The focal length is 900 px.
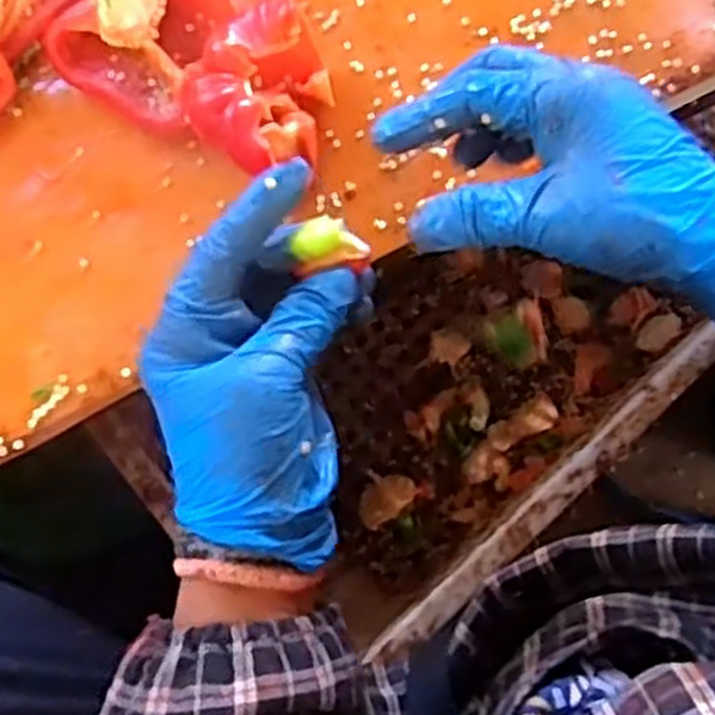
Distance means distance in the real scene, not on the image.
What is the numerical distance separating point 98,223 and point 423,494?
417 mm

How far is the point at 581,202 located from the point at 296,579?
0.178 m

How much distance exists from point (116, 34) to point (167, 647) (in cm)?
32.4

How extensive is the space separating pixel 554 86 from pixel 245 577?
0.216 m

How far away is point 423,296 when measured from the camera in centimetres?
86.1

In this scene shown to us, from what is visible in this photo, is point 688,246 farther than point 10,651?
No

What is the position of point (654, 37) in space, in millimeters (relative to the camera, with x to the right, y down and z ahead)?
(165, -178, 467)

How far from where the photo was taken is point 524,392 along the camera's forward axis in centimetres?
82.4

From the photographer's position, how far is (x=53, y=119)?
0.524m

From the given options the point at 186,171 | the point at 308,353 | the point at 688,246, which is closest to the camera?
the point at 688,246

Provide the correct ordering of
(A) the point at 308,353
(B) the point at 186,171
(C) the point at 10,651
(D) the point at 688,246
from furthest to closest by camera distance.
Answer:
(B) the point at 186,171 > (C) the point at 10,651 > (A) the point at 308,353 > (D) the point at 688,246

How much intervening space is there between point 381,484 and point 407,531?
52mm

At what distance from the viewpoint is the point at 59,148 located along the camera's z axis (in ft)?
1.713

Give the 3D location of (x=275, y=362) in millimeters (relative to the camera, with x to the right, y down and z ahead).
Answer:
(-30, 1, 353)

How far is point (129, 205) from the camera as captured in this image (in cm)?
51.0

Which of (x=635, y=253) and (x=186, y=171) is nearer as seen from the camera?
(x=635, y=253)

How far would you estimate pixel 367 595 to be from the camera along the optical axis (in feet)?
2.626

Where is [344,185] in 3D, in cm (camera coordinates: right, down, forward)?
(-0.7, -9.4, 48.9)

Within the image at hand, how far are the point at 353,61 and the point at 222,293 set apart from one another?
0.201m

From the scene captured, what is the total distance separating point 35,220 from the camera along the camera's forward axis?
1.699ft

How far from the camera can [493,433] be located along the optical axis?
2.649 ft

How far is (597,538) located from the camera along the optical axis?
0.448 m
